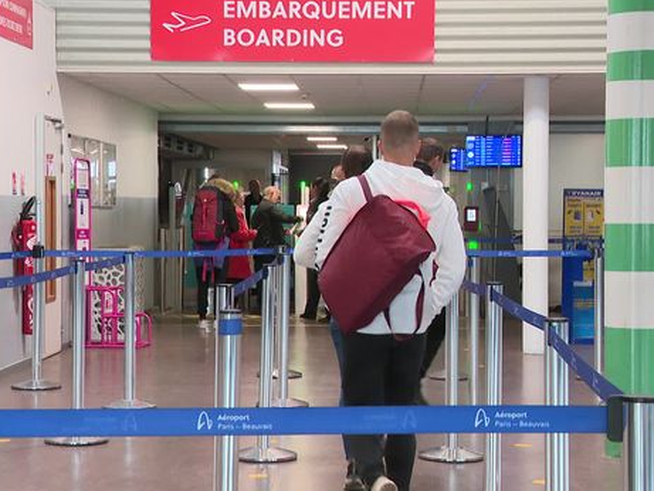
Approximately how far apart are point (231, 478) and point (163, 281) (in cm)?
1081

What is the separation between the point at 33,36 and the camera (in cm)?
980

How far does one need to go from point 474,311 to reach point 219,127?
372 inches

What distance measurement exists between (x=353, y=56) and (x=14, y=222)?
3.38 metres

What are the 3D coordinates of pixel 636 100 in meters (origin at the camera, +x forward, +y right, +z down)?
(6.08, 1.65, -0.78)

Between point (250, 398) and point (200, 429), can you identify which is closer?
point (200, 429)

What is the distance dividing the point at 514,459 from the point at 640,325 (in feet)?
3.33

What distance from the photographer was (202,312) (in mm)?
13031

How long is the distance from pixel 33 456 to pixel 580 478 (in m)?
2.96

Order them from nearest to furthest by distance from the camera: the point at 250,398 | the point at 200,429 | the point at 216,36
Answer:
the point at 200,429 < the point at 250,398 < the point at 216,36

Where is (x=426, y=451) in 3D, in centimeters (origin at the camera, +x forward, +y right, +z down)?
(637, 55, 115)

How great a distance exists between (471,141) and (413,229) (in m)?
9.77

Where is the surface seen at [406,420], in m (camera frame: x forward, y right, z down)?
(2.94, 0.20, 0.45)

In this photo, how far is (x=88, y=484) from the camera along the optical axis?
5684 millimetres

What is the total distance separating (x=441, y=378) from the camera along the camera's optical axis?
9239mm

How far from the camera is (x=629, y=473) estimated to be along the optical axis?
2.62 meters

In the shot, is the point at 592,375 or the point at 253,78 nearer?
the point at 592,375

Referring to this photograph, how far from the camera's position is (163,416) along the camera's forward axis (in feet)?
9.63

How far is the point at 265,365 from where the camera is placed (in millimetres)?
6164

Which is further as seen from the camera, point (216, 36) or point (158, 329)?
point (158, 329)

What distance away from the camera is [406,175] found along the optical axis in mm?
4417

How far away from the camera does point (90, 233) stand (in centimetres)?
1108

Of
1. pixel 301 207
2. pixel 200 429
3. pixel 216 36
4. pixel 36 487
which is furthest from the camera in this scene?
pixel 301 207
